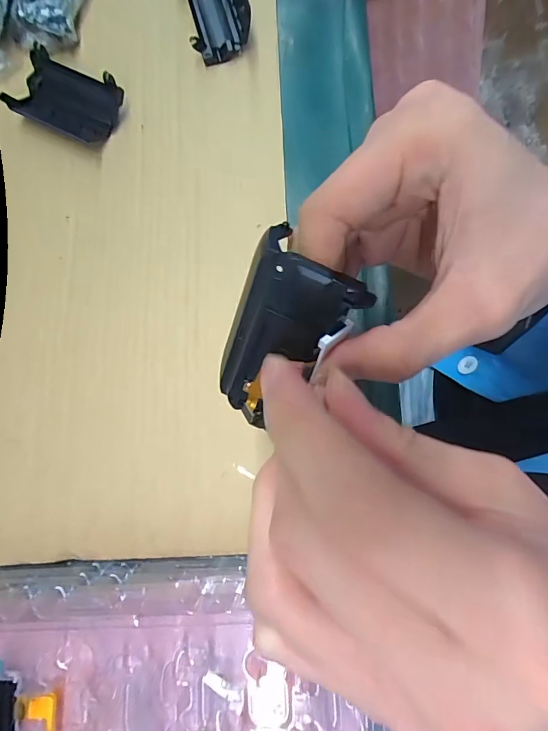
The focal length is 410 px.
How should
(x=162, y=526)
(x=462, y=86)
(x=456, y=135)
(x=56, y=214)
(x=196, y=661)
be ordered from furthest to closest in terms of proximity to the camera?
(x=462, y=86)
(x=56, y=214)
(x=162, y=526)
(x=196, y=661)
(x=456, y=135)

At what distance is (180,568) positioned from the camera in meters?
0.223

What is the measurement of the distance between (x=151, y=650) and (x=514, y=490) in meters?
0.185

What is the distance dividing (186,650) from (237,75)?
14.29 inches

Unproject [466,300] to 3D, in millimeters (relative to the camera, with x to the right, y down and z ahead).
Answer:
(62, -21, 127)

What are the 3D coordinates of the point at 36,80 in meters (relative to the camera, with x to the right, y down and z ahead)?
(-0.171, -0.206, 0.296)

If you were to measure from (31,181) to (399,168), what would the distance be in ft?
0.890

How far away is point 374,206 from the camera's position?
12.6 centimetres

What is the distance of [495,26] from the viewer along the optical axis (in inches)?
19.27

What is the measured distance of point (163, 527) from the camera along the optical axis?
24.3 cm

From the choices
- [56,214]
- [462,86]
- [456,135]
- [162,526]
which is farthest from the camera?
[462,86]

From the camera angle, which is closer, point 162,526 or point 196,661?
point 196,661

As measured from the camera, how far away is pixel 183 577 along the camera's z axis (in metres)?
0.214

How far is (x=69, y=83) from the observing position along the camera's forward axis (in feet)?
0.946

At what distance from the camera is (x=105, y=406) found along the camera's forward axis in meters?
0.259

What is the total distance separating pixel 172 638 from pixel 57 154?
0.314 meters

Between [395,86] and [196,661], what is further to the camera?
[395,86]

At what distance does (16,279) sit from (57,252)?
3.1 centimetres

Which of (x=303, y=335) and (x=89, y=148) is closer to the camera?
(x=303, y=335)

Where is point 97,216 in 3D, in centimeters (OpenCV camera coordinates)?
(-12.3, -10.4, 28.6)

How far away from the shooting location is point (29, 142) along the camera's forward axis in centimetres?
28.8

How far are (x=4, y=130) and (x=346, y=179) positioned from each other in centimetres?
28.4

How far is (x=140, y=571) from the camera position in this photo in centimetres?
22.7
